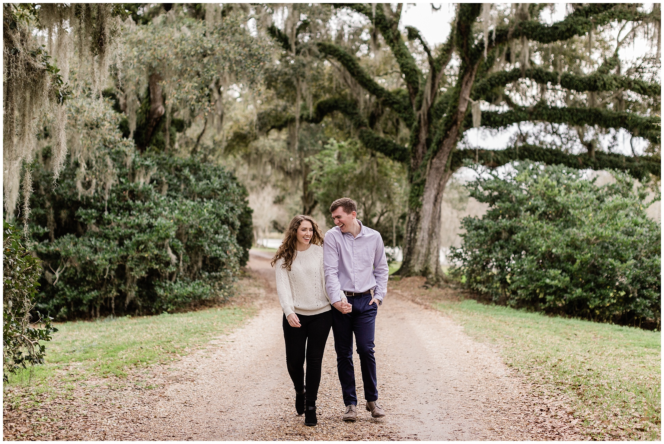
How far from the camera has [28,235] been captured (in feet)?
28.5

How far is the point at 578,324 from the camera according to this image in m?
9.02

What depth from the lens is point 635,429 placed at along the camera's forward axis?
12.3 ft

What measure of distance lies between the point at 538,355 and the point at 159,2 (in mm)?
13154

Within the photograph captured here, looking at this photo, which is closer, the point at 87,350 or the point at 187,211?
the point at 87,350

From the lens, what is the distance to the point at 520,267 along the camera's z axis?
35.2 feet

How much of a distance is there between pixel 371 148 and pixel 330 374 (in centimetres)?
1218

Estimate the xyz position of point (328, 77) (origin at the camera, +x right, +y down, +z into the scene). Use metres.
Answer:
(-0.14, -5.50, 17.84)

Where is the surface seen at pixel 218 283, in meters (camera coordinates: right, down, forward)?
(-2.72, 1.48, 11.28)

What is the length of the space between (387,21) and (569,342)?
11.6 m

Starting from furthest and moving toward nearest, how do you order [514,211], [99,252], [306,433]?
[514,211], [99,252], [306,433]

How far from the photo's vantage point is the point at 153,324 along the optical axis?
27.5ft

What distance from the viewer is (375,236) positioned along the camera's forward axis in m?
4.12

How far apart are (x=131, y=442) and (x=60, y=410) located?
1.02 metres

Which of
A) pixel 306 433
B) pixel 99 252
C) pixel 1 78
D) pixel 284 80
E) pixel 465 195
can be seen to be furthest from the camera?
pixel 465 195

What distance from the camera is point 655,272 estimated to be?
9.59 m

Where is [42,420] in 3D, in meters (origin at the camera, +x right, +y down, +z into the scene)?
(-2.38, 1.64, 3.88)

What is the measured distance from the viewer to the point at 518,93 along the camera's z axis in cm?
1466

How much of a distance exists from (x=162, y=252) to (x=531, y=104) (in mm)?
11286

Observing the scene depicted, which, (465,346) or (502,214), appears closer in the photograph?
(465,346)

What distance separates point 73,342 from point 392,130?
14.6 m

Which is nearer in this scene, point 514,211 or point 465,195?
point 514,211

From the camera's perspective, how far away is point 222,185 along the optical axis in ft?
38.9
